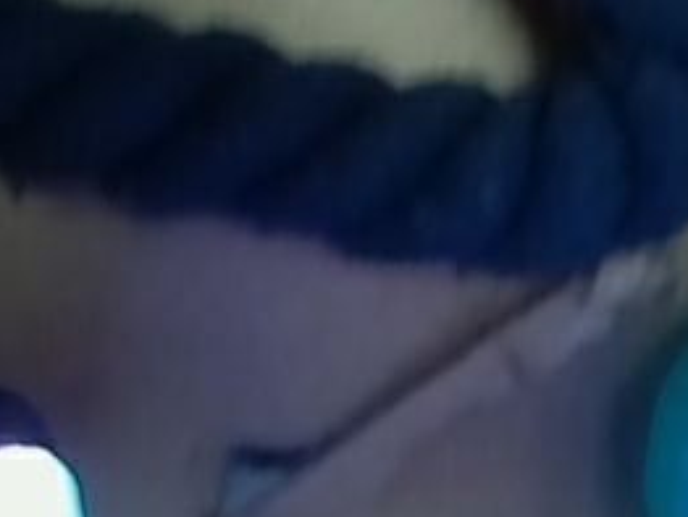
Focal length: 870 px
From the lens, the point at (x=334, y=219) is about 7.1 cm away.
The point at (x=169, y=179) sits 6.9 cm from the camera.
The point at (x=471, y=321) and the point at (x=277, y=303) are 1.9 cm apart.
The estimated depth of the point at (x=510, y=74) from the camera is 8.2 cm.
The estimated depth of the point at (x=277, y=303) from the camera is 8.6 cm.
Of the point at (x=195, y=145) and the point at (x=471, y=321), the lower depth value goes to the point at (x=195, y=145).
Looking through the camera, the point at (x=447, y=282) is about 8.7 cm away.
The Euclidean distance from the point at (x=510, y=74) to the point at (x=195, y=145) measures 3.2 cm.
